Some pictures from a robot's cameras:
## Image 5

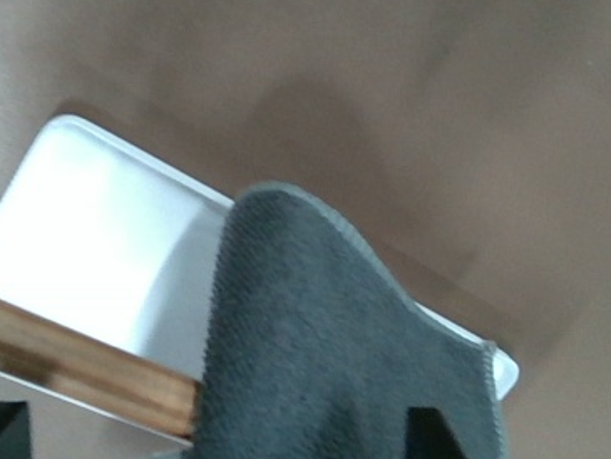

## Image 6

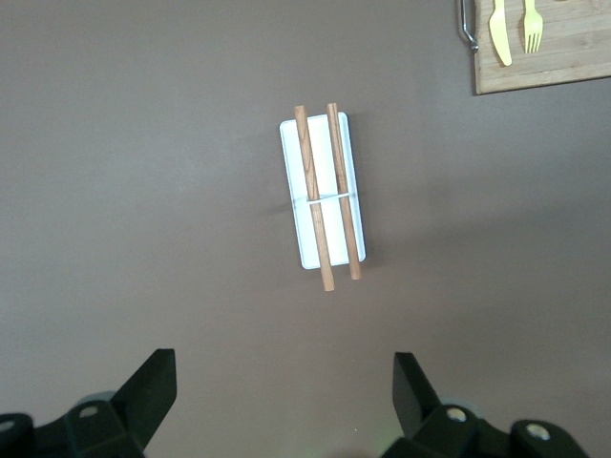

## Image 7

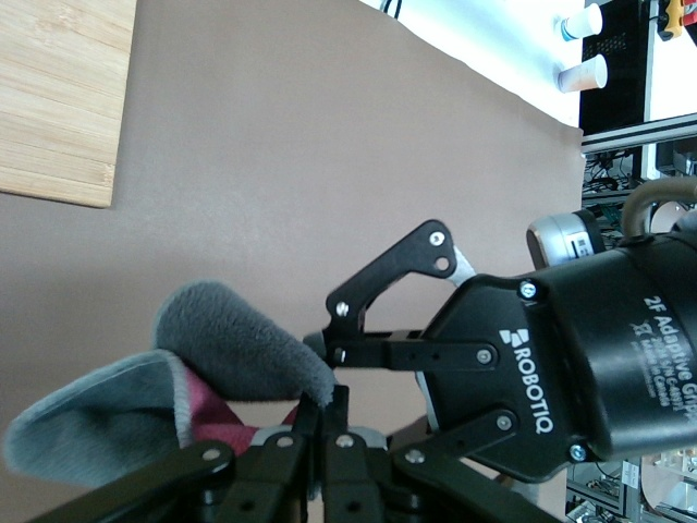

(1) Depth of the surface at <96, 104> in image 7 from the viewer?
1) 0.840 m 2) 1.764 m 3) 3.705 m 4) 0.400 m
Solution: 4) 0.400 m
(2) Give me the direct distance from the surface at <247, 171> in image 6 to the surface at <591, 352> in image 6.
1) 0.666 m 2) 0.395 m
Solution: 1) 0.666 m
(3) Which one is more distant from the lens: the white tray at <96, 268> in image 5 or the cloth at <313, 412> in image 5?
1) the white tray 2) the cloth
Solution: 1) the white tray
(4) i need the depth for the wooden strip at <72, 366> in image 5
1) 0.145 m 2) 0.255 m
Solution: 1) 0.145 m
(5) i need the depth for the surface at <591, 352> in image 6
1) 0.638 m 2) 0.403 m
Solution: 1) 0.638 m
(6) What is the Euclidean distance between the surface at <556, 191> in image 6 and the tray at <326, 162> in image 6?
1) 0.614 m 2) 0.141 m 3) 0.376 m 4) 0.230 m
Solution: 3) 0.376 m
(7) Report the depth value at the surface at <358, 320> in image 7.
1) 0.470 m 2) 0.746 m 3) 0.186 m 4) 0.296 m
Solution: 3) 0.186 m
